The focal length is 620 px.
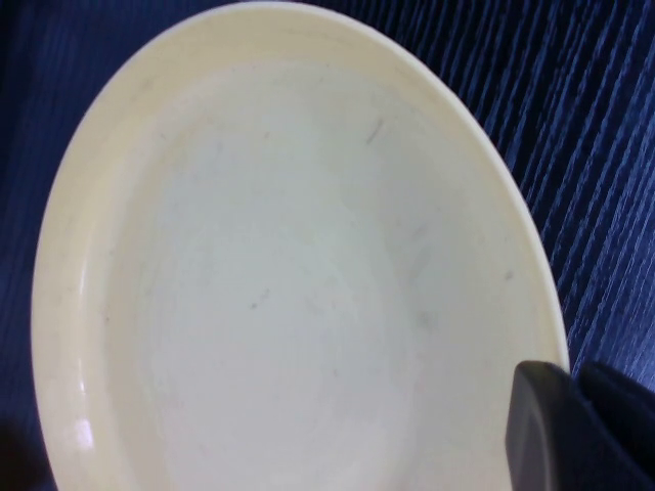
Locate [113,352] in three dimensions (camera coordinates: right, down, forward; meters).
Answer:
(-0.074, 0.035, 0.220)

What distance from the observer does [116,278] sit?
8.57 inches

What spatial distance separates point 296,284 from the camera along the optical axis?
7.59 inches

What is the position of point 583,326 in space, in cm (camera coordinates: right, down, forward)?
(8.9, 2.5, 21.4)

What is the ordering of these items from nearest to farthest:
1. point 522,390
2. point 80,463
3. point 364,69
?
point 522,390 < point 364,69 < point 80,463

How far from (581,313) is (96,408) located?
17.3cm

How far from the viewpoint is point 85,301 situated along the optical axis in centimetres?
22.0

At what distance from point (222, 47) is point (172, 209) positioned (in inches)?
2.17

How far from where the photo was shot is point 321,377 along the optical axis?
192 mm

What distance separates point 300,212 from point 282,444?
0.243 feet

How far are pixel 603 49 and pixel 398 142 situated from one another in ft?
0.279

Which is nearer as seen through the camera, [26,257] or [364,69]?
[364,69]

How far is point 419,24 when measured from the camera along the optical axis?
0.714 ft

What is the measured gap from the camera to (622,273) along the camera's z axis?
0.210 meters

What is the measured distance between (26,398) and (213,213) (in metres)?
0.126

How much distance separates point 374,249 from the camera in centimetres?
18.6

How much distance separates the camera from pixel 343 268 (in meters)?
0.189

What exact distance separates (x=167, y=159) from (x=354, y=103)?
0.067 metres

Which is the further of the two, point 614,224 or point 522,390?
point 614,224

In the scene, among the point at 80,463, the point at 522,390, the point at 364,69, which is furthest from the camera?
the point at 80,463

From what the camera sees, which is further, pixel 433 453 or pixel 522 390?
pixel 433 453

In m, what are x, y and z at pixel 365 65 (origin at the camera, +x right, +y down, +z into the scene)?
(0.012, -0.052, 0.173)

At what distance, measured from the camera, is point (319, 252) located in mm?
190
